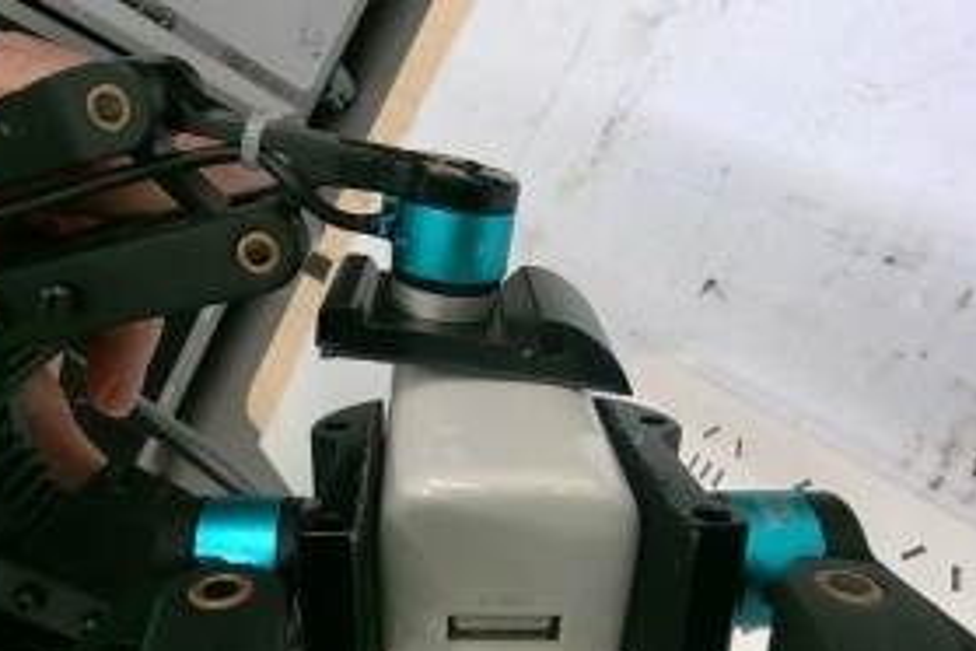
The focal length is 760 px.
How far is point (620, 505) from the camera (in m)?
0.084
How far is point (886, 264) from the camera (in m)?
0.298
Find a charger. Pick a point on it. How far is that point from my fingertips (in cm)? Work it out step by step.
Where the fingertips would meet: at (468, 463), depth ≈ 11.2 cm
Charger: at (508, 596), depth ≈ 8.6 cm
Forward = object depth − fingertip depth = 8.6 − 11.2 = -2.6 cm
Right of the fingertips ≈ 0.3 cm
Down from the fingertips ≈ 1.4 cm
Total distance = √(forward² + right² + down²) = √((-2.6)² + 0.3² + 1.4²) = 3.0 cm
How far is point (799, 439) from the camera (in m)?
0.279
